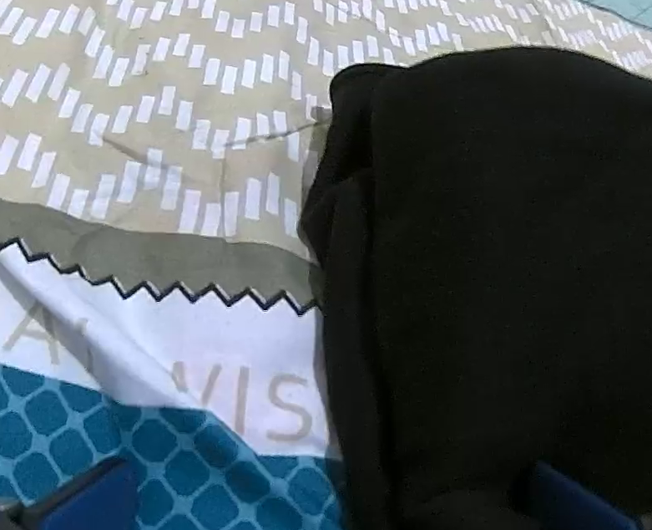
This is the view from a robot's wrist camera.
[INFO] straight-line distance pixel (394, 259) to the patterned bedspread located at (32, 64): 136 mm
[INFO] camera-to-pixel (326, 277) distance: 172 mm
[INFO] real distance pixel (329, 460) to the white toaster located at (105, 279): can't see any white toaster
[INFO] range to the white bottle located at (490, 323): not in frame
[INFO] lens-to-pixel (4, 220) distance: 152 mm
